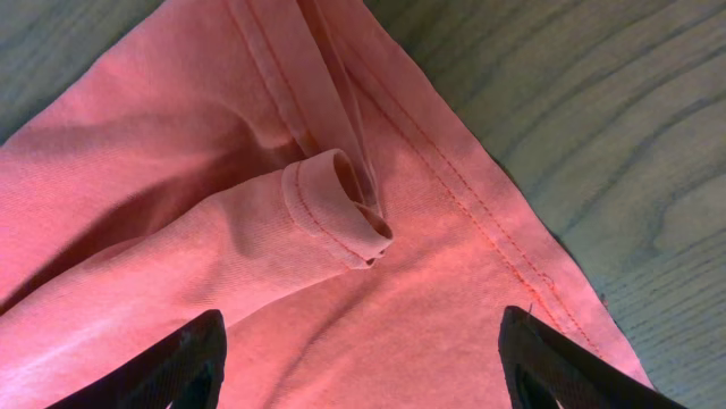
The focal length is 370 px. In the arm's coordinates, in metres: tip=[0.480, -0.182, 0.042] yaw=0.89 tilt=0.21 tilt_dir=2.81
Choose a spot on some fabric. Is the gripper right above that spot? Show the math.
Fabric: at (293, 138)
Going straight down, the gripper lands at: (369, 262)
Error right in the image ≈ -0.026 m
Error up in the image ≈ 0.048 m
Image right, in the arm's axes = (cos(yaw), sin(yaw)) = (cos(0.89), sin(0.89)) = (0.629, 0.777)
Image up, in the arm's axes = (-sin(yaw), cos(yaw)) = (-0.777, 0.629)
Move = error right × image right + error up × image up = -0.026 × (0.629, 0.777) + 0.048 × (-0.777, 0.629) = (-0.054, 0.010) m
New position = tip + move = (0.480, -0.182) + (-0.054, 0.010) = (0.426, -0.172) m
Length of the move = √((-0.054)² + 0.010²) = 0.055 m
Lined up (within 0.02 m)? 0.055 ≥ 0.02, so no
